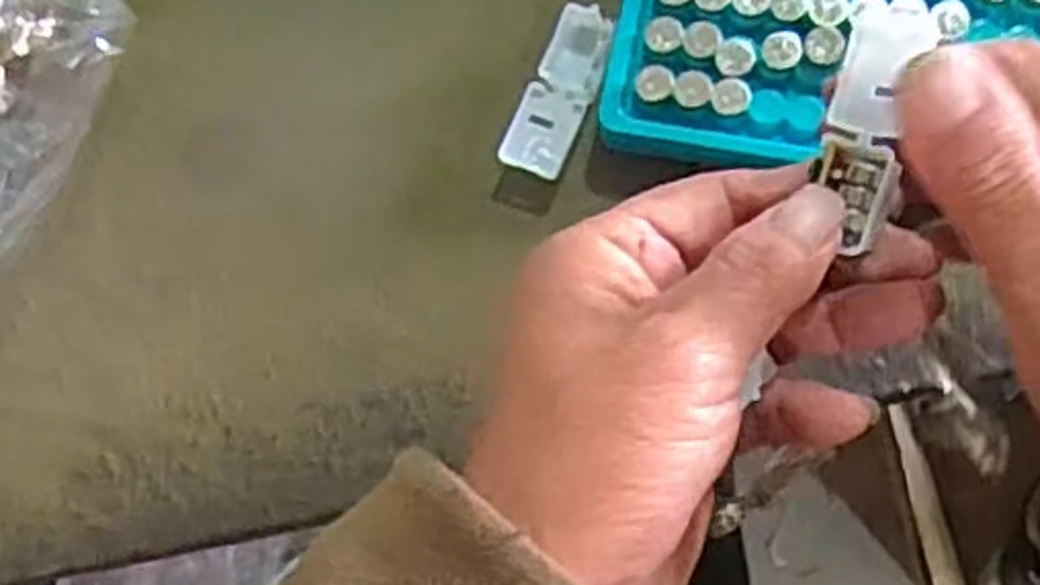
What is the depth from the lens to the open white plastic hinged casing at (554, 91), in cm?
36.2
